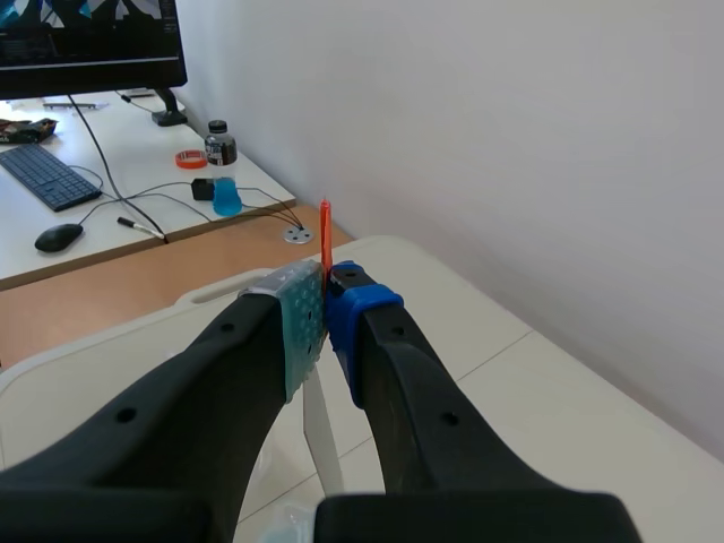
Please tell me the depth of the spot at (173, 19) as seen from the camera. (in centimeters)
Approx. 123.2 cm.
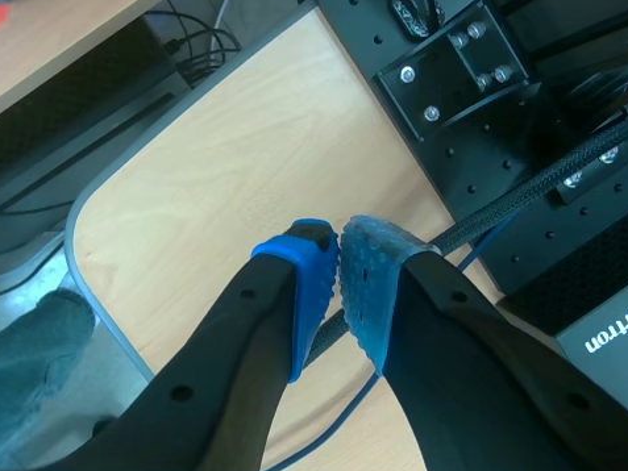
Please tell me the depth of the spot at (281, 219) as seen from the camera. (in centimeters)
Approx. 35.7 cm.
